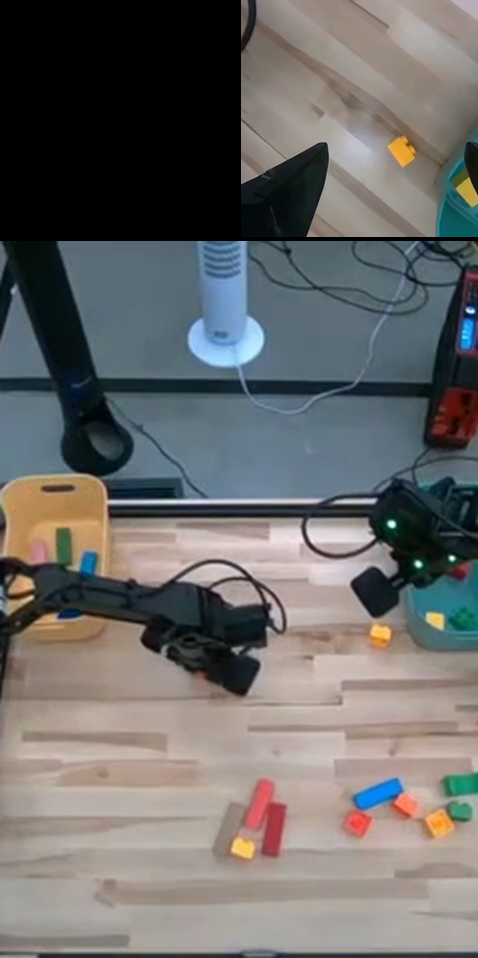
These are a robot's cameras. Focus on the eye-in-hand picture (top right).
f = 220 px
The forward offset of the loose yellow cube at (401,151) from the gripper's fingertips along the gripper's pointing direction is 12.9 centimetres.
